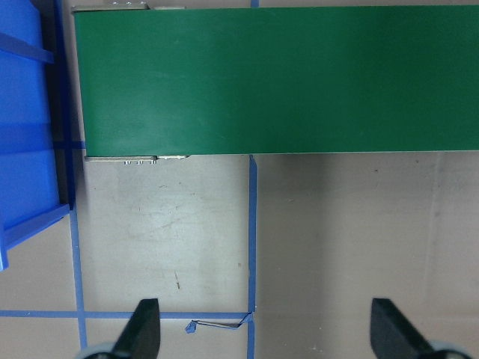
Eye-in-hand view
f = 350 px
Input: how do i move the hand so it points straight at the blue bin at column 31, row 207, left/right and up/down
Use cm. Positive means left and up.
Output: 25.1, 0.1
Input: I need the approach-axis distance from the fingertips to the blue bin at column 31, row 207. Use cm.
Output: 22.9
